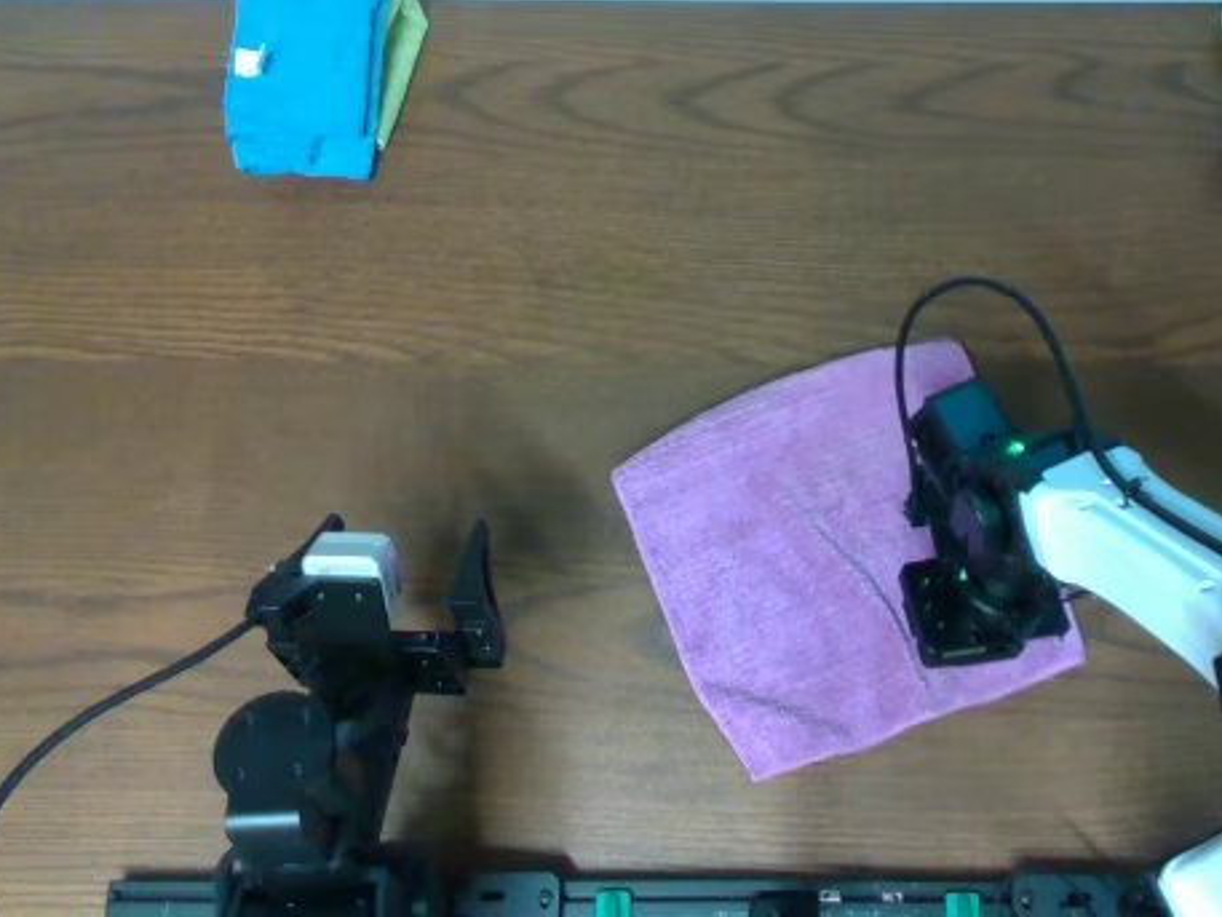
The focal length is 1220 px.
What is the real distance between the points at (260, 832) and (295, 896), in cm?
7.9
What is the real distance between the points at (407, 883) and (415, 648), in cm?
13.4
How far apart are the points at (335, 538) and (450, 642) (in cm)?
12.8
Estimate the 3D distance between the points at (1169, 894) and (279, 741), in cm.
47.1
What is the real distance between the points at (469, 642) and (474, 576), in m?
0.04
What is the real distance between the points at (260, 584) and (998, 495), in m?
0.42
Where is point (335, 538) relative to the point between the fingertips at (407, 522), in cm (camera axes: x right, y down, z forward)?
-4.5, 1.0, 0.0
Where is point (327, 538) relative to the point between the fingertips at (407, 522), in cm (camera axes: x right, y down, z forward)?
-4.6, 0.9, -1.2
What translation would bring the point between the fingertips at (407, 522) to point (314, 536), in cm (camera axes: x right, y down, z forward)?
-5.0, 0.6, -2.4
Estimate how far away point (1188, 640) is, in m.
0.53
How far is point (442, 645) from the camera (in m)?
0.68
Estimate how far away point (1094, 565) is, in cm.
58.9
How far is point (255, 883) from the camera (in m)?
0.62
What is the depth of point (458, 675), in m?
0.71
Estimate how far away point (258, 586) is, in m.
0.70
